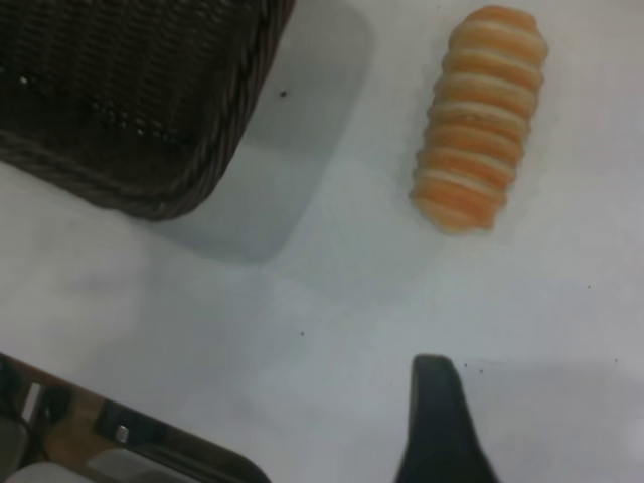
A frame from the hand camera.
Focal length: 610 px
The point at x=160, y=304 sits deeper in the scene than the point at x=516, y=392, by 2.2 inches.
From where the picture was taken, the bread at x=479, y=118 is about 14.7 inches away.
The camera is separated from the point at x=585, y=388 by 14.5 inches.
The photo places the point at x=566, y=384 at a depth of 14.6 inches.
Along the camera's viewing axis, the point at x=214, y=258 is 17.0 inches out.
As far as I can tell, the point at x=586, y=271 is 15.1 inches from the camera.
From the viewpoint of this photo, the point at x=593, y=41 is 16.3 inches away.
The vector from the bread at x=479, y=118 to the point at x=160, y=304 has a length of 9.7 inches.
